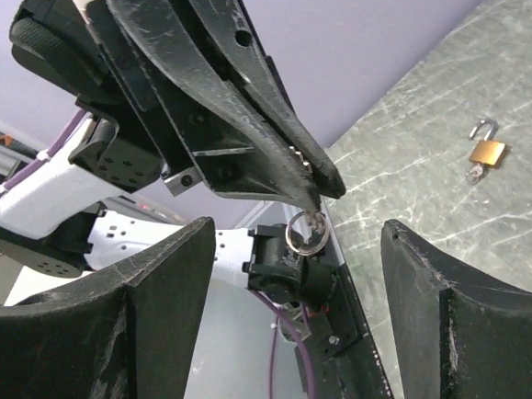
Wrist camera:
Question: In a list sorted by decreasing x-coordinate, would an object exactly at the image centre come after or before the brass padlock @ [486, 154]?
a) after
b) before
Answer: a

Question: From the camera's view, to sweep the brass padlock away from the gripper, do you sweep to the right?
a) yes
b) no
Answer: a

